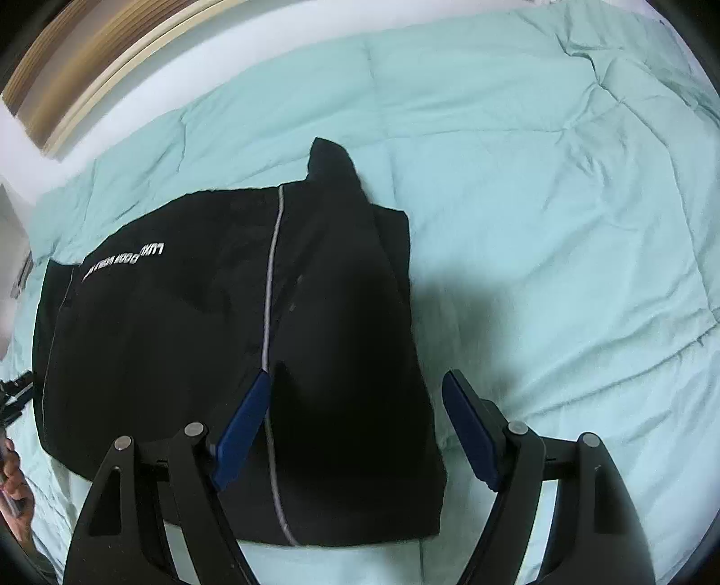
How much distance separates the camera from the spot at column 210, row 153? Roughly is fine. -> approx. 394 mm
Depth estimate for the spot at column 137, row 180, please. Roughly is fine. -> approx. 419 mm
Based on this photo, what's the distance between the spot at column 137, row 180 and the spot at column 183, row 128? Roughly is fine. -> approx. 152 mm
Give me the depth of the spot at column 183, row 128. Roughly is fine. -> approx. 416 mm
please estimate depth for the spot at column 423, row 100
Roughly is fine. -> approx. 288 mm
